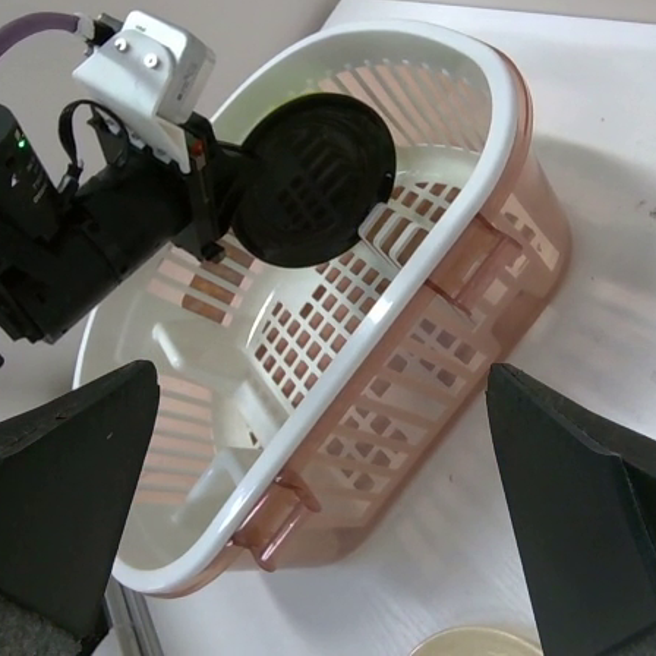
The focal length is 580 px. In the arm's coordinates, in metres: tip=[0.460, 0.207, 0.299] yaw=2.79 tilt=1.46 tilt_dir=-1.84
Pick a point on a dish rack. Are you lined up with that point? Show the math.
Dish rack: at (268, 491)
Where the gripper would land if lowered straight down: (623, 534)
Error right in the image ≈ -0.136 m
Error up in the image ≈ 0.015 m
Image right, in the arm's axes = (cos(yaw), sin(yaw)) = (cos(2.79), sin(2.79)) = (-0.939, 0.344)
Image up, in the arm's axes = (-sin(yaw), cos(yaw)) = (-0.344, -0.939)
Move = error right × image right + error up × image up = -0.136 × (-0.939, 0.344) + 0.015 × (-0.344, -0.939) = (0.123, -0.061) m
Goal = tip + move = (0.460, 0.207) + (0.123, -0.061) = (0.583, 0.146) m
Length of the move = √(0.123² + (-0.061)²) = 0.137 m
Lined up (within 0.02 m)? 0.137 ≥ 0.02, so no
